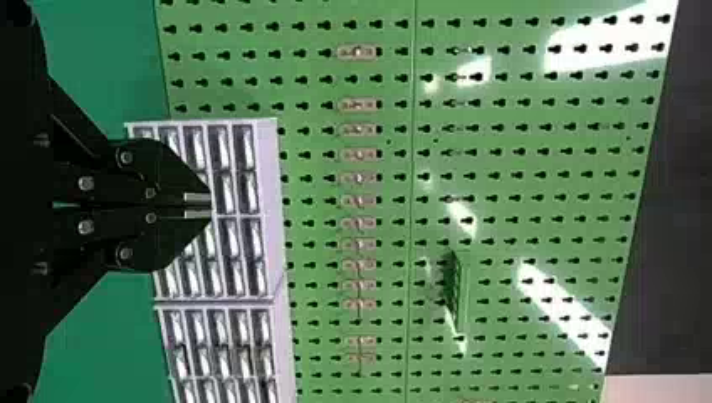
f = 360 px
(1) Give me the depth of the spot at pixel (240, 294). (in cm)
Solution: 67.1 cm
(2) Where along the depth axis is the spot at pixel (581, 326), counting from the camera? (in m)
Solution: 0.859 m
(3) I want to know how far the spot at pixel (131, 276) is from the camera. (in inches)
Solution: 24.6 in
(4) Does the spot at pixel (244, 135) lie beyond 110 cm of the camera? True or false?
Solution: False
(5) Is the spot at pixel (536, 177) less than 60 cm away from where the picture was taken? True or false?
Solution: False
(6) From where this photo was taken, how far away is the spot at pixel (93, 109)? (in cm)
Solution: 53.5 cm
